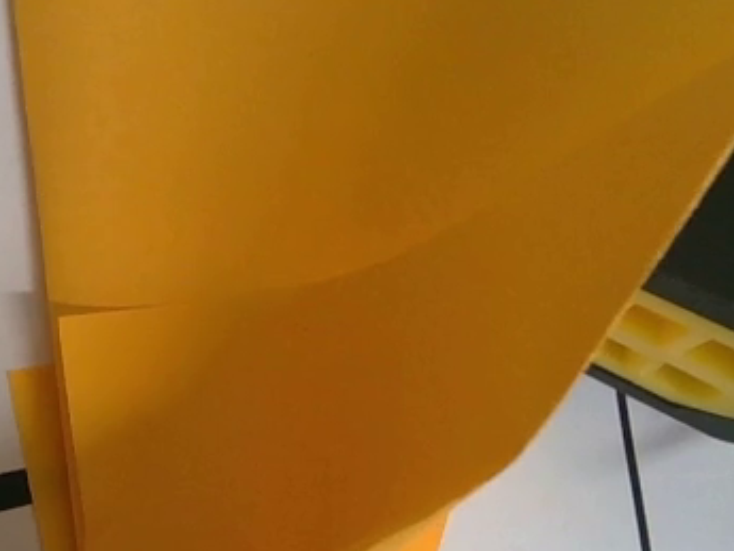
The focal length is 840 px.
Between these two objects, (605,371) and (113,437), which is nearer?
(113,437)

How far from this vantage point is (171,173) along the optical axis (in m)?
0.110

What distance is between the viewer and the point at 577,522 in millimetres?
161

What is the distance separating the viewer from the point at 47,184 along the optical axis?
9.7 centimetres

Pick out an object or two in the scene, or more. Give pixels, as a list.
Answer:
- sheet (394, 162)

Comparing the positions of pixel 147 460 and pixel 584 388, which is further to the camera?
pixel 584 388

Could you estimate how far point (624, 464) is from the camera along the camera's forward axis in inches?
6.97

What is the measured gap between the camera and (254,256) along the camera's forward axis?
11.5 centimetres

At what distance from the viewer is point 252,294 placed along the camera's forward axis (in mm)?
114

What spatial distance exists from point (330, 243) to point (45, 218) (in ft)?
0.131

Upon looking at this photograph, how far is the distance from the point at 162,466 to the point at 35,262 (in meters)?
0.029

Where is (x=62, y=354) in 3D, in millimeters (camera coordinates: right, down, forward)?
(-35, 9, 94)

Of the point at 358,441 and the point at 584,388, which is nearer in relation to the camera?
the point at 358,441

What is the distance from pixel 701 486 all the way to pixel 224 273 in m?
0.139

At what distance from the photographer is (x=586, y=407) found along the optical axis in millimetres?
170

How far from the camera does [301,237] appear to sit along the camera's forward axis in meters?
0.119

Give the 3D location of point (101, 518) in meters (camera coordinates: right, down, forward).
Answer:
(-0.031, 0.028, 0.092)
